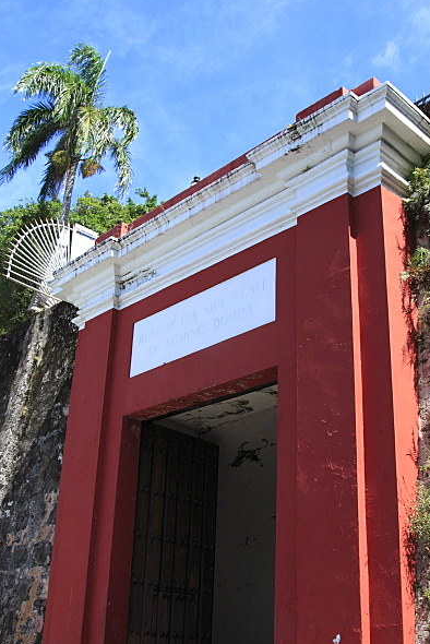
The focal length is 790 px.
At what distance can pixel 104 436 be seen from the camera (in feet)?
26.8

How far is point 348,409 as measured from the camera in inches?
219

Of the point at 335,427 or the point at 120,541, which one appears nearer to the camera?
the point at 335,427

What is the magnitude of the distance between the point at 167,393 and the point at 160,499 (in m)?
1.33

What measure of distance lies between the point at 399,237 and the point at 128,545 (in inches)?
155

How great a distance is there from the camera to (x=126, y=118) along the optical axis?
59.0 ft

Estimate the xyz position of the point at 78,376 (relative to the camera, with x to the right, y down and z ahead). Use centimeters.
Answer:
(-155, 61, 893)

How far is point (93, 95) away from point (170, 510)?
1241cm

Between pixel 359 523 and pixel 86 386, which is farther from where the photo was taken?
pixel 86 386

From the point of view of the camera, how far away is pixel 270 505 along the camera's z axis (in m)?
10.6

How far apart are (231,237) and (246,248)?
0.71 ft

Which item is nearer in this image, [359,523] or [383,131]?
[359,523]

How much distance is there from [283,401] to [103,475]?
2.64m

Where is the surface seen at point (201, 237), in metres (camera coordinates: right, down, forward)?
(-0.13, -0.83, 7.76)

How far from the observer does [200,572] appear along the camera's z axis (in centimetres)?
829

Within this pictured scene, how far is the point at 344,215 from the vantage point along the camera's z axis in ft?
20.4

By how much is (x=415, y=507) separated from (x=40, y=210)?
16.8 m

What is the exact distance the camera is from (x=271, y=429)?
8.94 metres

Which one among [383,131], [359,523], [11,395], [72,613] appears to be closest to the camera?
[359,523]

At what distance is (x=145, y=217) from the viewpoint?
8.66 m

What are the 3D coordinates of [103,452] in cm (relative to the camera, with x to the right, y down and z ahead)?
(-116, 135, 811)

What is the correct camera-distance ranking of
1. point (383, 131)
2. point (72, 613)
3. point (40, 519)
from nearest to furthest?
1. point (383, 131)
2. point (72, 613)
3. point (40, 519)

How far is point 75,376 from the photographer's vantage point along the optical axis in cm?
898
